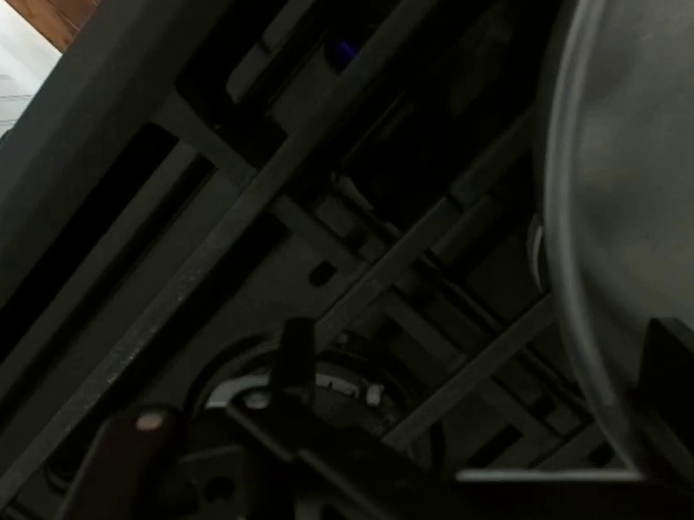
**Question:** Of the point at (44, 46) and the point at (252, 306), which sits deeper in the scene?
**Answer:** the point at (44, 46)

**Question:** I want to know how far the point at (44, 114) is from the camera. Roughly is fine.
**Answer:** 21 centimetres

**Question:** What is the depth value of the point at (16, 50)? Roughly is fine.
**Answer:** 109 centimetres

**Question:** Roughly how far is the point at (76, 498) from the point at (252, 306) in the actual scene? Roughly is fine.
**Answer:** 18 centimetres

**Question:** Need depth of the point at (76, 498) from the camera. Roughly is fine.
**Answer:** 9 centimetres

